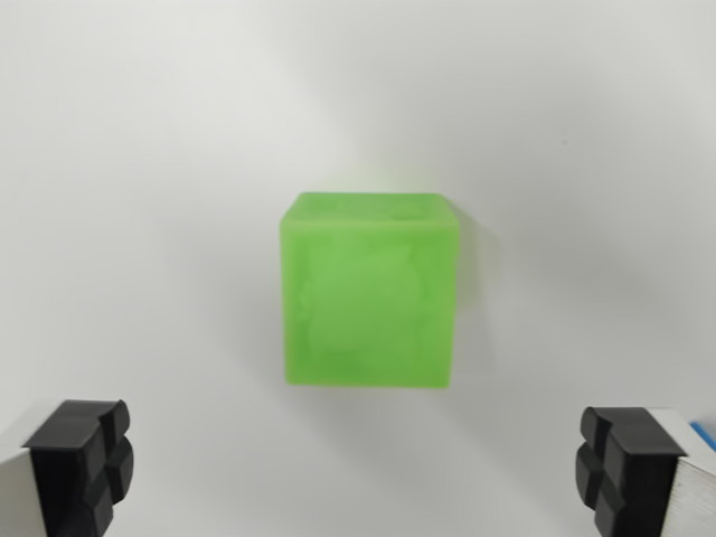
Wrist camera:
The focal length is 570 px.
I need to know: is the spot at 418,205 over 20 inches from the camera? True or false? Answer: False
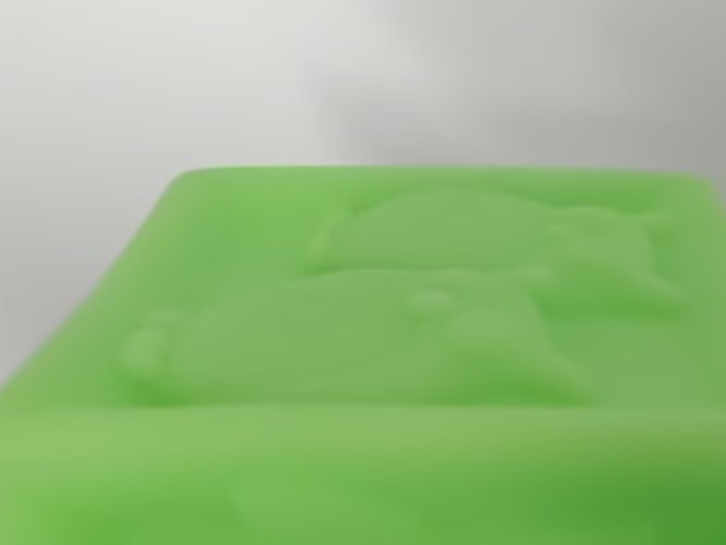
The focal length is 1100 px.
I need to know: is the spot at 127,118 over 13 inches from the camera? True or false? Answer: False
